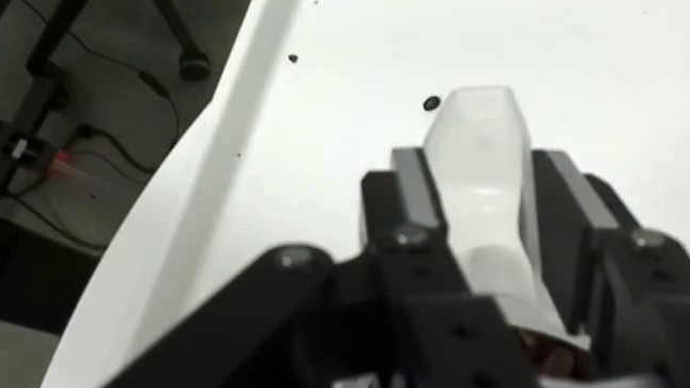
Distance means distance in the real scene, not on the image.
Measured point to point, point (230, 296) and point (664, 188) are 31 cm apart.
The distance from the camera to point (209, 114) is 53 cm.
The distance from the camera to point (6, 151) is 53 cm.
Out of point (21, 202) and point (137, 312), closest to the camera is point (137, 312).
The extra depth of point (664, 188) over point (230, 296) is 26 cm.
The actual distance between point (137, 312) and point (21, 202) is close to 125 cm.
